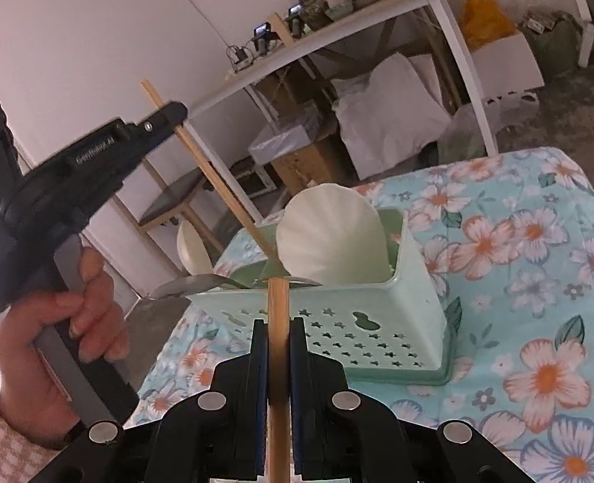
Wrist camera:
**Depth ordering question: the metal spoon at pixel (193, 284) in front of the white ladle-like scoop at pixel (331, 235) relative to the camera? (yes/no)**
no

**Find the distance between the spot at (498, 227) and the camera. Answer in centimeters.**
Depth: 31.2 centimeters.

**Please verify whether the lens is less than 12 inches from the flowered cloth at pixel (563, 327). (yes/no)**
yes

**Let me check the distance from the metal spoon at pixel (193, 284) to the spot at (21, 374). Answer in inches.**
Roughly 5.8 inches in a straight line.

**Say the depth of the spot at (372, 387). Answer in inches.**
It's 10.6 inches away.

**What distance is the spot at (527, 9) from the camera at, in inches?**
Around 51.1 inches.

